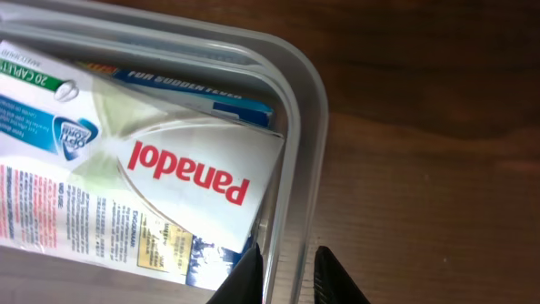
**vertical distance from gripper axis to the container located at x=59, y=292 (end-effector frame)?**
Down: 92 mm.

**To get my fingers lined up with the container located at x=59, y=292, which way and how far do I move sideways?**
Left: 156 mm.

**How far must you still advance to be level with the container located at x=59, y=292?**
About 72 mm.

